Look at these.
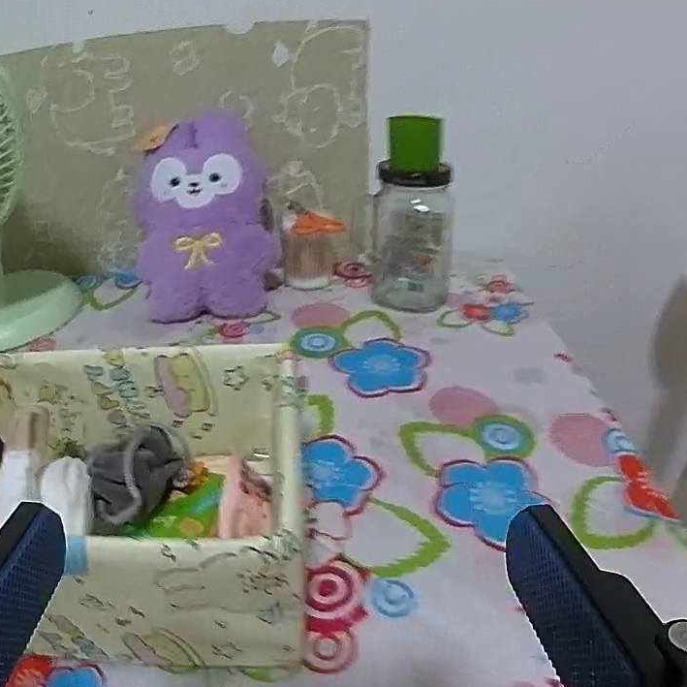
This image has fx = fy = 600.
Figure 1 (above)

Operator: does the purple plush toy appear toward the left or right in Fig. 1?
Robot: left
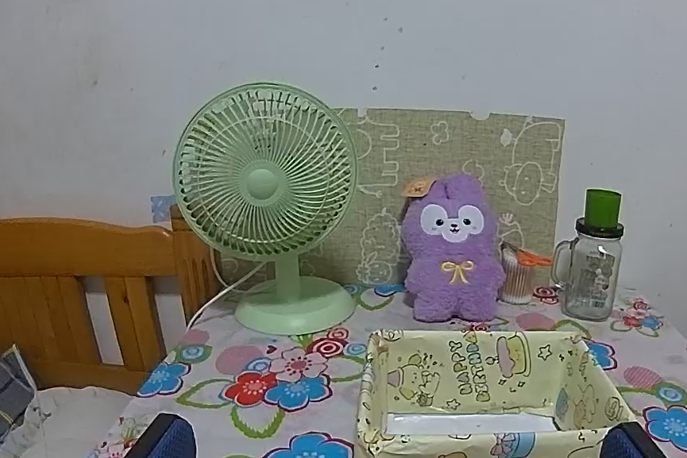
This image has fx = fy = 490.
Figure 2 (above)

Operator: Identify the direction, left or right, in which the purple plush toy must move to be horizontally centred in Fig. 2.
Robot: left
